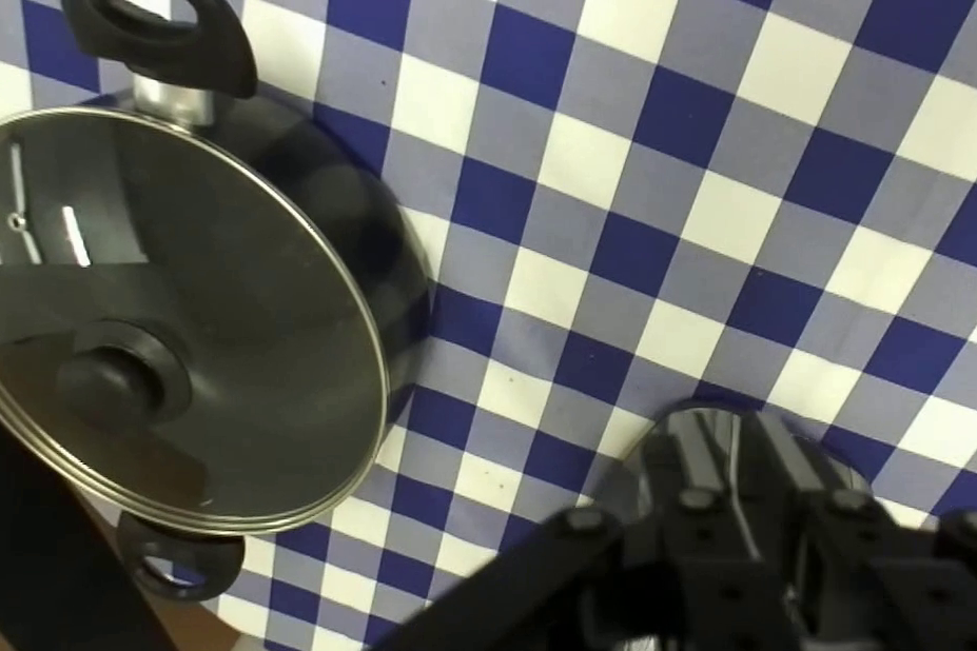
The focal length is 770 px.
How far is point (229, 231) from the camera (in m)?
0.363
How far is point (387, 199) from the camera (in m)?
0.449
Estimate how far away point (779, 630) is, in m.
0.091
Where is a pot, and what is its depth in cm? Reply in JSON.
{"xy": [179, 282], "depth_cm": 38.0}
